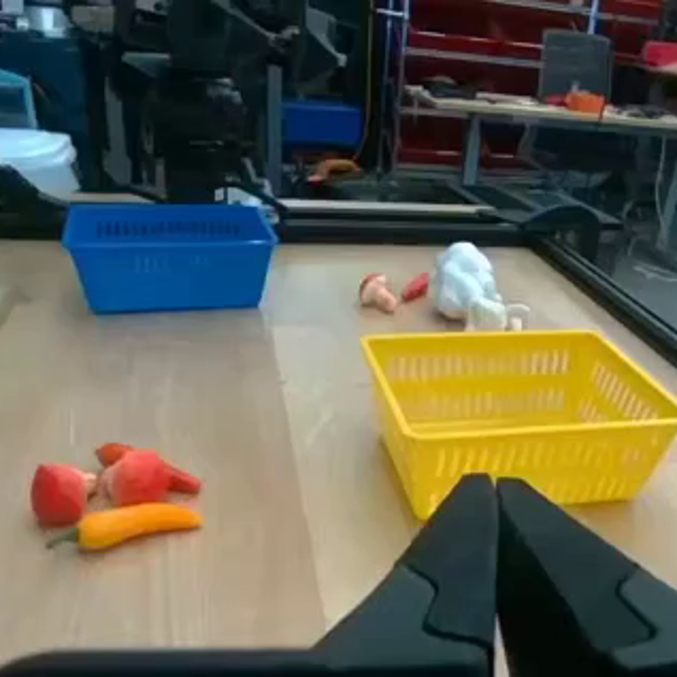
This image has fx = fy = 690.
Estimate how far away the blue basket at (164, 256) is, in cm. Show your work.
Real size ≈ 13.6 cm
Edge pixels: (73, 258), (269, 258)
Size in pixels = 269 − 73 = 196 px
Distance = focal length × real size ÷ size in pixels = 690 × 13.6 ÷ 196 = 47.9 cm
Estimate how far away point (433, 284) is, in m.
0.572
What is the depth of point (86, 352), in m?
0.460
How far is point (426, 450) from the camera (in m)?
0.305
